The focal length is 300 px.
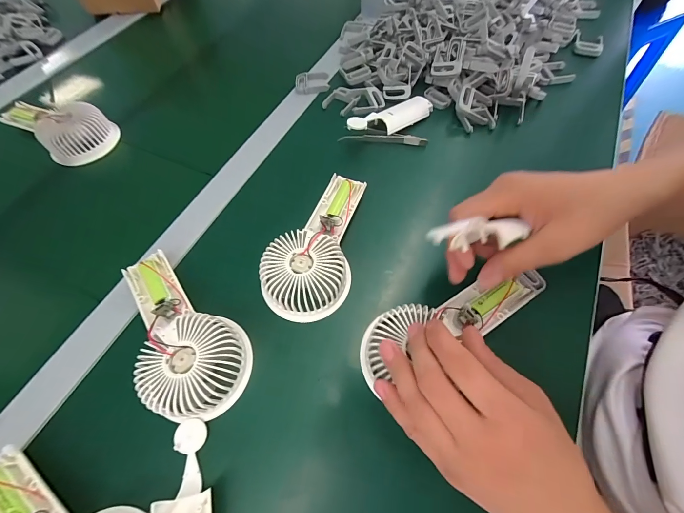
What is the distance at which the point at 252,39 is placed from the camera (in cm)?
139.9

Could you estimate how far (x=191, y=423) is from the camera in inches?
9.76

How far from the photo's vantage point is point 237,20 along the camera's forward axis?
1.26m

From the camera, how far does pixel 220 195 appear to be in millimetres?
378

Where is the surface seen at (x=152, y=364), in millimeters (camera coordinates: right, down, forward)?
(-149, 85, 238)

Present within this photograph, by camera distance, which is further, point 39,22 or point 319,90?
point 39,22

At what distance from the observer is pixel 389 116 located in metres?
0.39

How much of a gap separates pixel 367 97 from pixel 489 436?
423 mm

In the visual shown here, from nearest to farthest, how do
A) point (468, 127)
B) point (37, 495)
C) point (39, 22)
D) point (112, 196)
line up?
1. point (37, 495)
2. point (468, 127)
3. point (112, 196)
4. point (39, 22)

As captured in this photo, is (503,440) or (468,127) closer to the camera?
(503,440)

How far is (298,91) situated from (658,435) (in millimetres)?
557

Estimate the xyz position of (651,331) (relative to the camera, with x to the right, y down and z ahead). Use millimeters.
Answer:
(335, 82, 326)

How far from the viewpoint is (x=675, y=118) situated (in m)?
0.84

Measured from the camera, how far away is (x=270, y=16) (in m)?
1.28

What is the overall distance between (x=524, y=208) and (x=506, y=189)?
0.067ft

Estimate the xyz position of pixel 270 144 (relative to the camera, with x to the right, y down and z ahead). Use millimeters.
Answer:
(-102, -160, 428)

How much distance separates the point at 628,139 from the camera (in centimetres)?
145.1

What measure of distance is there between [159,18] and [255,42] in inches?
38.18

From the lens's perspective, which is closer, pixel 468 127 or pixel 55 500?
pixel 55 500

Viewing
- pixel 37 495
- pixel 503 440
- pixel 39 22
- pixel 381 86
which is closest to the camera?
pixel 503 440

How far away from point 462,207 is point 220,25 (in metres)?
1.49

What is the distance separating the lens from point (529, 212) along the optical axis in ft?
0.73

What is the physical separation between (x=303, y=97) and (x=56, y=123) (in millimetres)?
327
